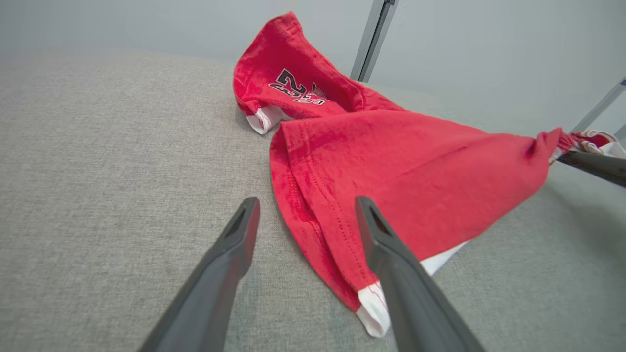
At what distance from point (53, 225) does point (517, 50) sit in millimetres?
1024

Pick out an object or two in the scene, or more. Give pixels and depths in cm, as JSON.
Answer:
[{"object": "garment", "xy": [406, 171], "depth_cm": 17.7}]

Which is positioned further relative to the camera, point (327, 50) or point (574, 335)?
point (327, 50)

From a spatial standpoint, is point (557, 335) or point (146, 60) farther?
point (146, 60)

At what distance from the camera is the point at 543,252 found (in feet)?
0.640

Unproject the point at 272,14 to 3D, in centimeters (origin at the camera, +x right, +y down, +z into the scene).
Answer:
(-9.0, -36.2, 55.0)

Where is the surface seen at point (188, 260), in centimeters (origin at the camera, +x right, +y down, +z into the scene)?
(-6.7, 4.9, 13.2)

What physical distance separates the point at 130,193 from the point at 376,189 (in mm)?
161

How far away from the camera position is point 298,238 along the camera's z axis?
0.489ft

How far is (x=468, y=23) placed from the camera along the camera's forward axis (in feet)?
2.076

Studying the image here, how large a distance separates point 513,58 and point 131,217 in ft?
3.255

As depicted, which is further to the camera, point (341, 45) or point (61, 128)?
point (341, 45)

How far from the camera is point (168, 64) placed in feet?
1.004

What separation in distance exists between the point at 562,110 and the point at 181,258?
1277 mm

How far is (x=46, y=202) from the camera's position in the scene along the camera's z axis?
5.35 inches

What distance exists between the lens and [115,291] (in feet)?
0.378

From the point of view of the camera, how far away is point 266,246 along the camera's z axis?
0.481 feet

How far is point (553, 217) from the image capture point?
0.775ft
